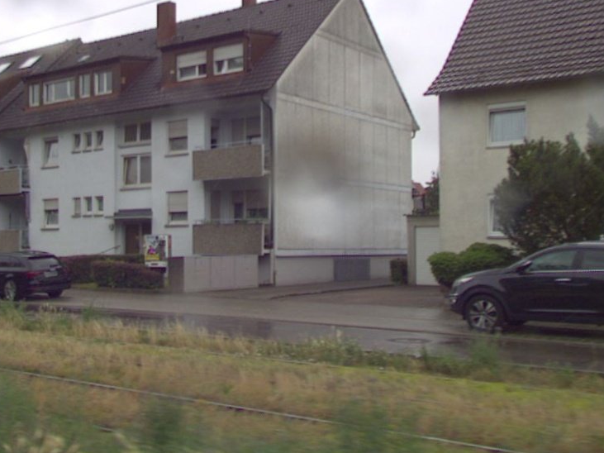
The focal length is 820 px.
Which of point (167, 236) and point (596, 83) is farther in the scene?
point (167, 236)

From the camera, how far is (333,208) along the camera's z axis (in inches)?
1297

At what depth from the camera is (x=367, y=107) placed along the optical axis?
35.5 meters

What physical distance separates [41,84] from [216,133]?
10.6 metres

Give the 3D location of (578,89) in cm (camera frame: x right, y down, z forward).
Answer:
(757, -370, 2425)

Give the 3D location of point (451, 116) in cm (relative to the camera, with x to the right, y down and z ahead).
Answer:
(450, -327, 2624)

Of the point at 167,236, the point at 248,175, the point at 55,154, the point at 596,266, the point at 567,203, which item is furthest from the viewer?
the point at 55,154

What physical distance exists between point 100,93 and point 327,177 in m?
11.3

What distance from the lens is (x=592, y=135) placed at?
2002cm

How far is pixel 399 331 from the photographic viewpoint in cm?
1687

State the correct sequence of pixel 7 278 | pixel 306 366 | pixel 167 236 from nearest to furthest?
pixel 306 366
pixel 7 278
pixel 167 236

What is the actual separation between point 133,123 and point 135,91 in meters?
2.09

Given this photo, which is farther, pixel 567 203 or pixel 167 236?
pixel 167 236

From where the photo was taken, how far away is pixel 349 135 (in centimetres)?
3419

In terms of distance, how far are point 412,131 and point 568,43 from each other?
46.2 feet

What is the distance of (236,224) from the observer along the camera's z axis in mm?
32722

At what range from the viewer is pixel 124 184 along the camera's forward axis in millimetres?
34273

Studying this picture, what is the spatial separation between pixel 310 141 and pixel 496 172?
8354 millimetres

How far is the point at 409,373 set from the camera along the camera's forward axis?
35.6 feet

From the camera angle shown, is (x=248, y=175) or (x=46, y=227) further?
(x=46, y=227)

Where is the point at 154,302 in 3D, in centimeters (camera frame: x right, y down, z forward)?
(-474, 239, 2607)

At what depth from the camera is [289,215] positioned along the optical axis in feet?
99.2

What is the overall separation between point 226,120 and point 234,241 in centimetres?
534
